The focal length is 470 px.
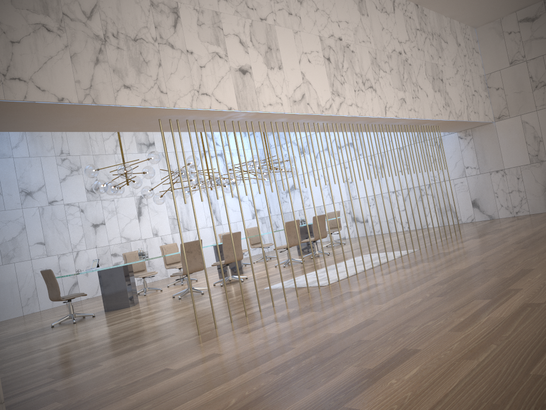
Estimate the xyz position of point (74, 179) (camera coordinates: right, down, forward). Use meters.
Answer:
(-5.21, -0.68, 12.39)

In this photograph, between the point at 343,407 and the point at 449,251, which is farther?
the point at 449,251

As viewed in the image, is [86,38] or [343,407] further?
[86,38]

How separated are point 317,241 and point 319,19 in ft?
34.0

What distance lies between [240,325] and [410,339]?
2.25m

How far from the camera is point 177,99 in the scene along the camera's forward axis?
5.20m

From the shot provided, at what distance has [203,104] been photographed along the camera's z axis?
5.45 meters

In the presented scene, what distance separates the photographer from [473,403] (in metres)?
2.39

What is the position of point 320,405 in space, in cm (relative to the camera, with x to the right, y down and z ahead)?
(27, 116, 273)

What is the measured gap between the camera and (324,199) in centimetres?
1637

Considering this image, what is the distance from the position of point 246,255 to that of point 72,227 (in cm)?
596

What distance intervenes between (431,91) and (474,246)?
353cm

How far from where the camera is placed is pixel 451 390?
2.59 meters

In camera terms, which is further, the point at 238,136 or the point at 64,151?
the point at 238,136

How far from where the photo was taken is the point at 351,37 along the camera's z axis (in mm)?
7954

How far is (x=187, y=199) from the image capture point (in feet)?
48.7

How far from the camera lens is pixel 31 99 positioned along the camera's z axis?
13.4 feet

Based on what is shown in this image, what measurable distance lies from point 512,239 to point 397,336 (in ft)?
17.5

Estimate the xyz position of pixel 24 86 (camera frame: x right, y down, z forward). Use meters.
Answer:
(-2.14, -1.02, 4.06)

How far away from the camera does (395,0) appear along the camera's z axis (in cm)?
933

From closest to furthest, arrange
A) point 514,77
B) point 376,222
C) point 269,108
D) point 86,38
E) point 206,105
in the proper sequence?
point 86,38 → point 206,105 → point 269,108 → point 514,77 → point 376,222

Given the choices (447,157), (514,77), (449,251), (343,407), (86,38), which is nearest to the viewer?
(343,407)

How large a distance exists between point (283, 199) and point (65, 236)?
8.11 metres
